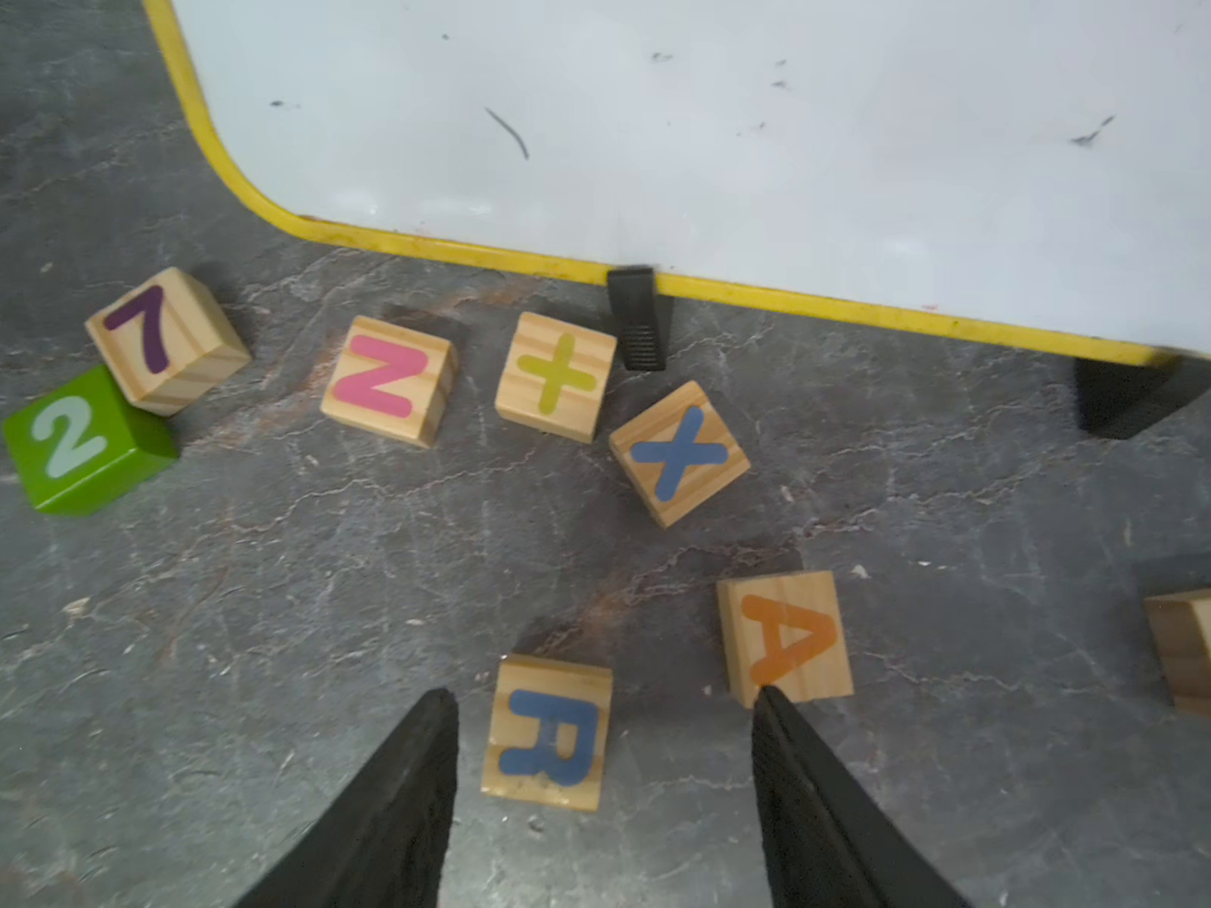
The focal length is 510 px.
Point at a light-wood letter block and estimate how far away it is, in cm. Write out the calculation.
Location: (781, 610)
Endpoints: (724, 645), (842, 630)
Apparent size = sqrt((842 - 724)**2 + (645 - 630)**2) = 119 px
Actual size ~ 3.2 cm
Depth = focal length * actual size / apparent size = 510 * 3.2 / 119 = 13.7 cm
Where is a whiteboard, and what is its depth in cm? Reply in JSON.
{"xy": [847, 149], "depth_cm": 12.0}
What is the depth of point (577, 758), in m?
0.13
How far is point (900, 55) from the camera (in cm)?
10.8
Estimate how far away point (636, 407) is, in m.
0.16
